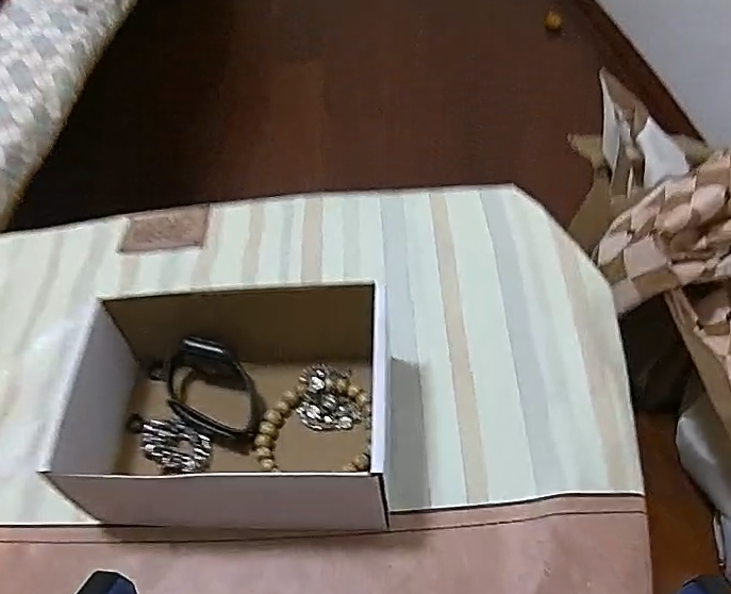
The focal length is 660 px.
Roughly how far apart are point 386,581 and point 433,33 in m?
1.607

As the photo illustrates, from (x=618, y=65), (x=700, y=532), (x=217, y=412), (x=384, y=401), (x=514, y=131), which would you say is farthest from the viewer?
(x=618, y=65)

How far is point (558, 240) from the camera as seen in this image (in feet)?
1.534

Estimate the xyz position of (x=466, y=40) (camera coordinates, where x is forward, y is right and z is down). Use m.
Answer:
(1.633, 0.255, -0.683)

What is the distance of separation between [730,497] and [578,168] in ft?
2.497

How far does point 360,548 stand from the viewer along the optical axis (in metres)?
0.340

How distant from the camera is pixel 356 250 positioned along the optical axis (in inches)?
19.18

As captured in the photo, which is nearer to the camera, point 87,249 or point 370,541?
point 370,541

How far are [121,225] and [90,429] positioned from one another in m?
0.231

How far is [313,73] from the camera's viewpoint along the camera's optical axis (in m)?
1.568

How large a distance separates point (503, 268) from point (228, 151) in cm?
103.8

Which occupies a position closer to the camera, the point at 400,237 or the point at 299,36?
the point at 400,237

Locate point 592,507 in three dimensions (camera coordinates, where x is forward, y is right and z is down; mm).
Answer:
(342, 129, 117)

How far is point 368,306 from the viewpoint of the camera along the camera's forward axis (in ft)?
1.260

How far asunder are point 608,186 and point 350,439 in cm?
66.6

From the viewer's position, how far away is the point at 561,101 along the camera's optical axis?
142.0 cm

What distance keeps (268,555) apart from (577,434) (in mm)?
195

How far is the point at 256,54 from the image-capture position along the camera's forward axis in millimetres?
1673

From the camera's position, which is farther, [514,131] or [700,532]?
[514,131]

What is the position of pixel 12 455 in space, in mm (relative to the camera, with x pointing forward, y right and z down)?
(398, -246, 100)

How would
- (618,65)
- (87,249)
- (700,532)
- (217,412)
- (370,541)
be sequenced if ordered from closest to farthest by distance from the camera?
(370,541)
(217,412)
(87,249)
(700,532)
(618,65)

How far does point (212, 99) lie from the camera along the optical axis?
1532 mm

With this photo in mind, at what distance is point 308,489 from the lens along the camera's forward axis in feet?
1.001
